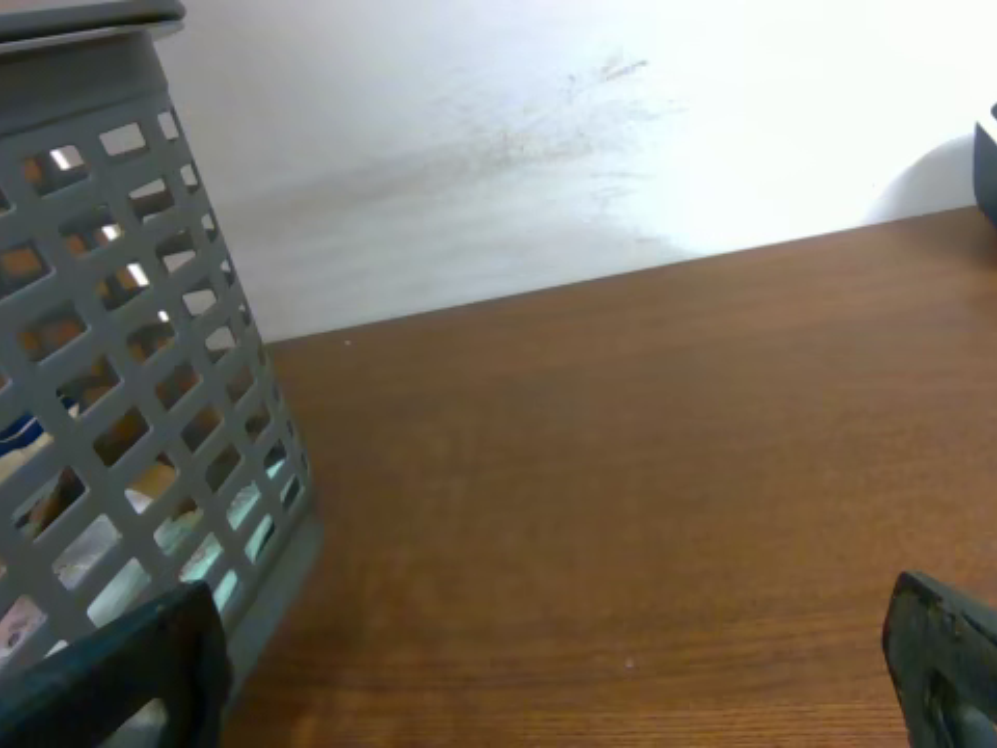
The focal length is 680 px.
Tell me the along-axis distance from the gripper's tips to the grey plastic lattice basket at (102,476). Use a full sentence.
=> Along where the gripper points, the separation between its tips and the grey plastic lattice basket is 13.5 cm.
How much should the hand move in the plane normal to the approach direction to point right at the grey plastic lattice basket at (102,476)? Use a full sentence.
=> The alignment correction needed for the grey plastic lattice basket at (102,476) in gripper coordinates is 16.9 cm left and 7.1 cm down.
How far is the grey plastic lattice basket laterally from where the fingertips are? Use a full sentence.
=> Measured sideways from the fingers, the position of the grey plastic lattice basket is 16.9 cm left.
